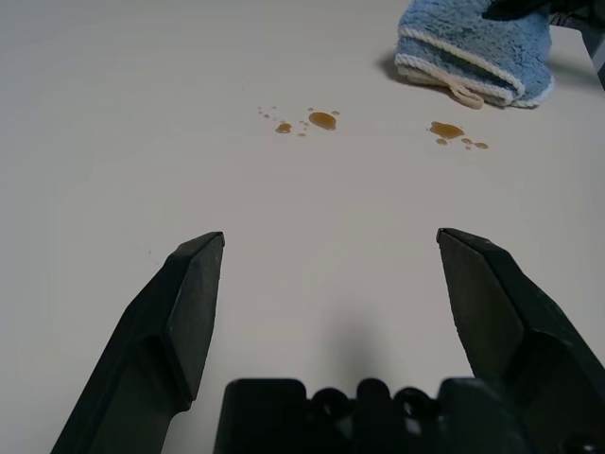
the surface at (426,33) distance from viewpoint: 14.9 inches
camera distance the surface at (211,18) minus the surface at (121,234): 11.6 inches
sensor-to-surface at (271,200) distance: 9.8 inches
depth of the surface at (173,257): 3.8 inches
distance camera to the surface at (130,392): 2.8 inches
camera depth of the surface at (291,58): 17.1 inches
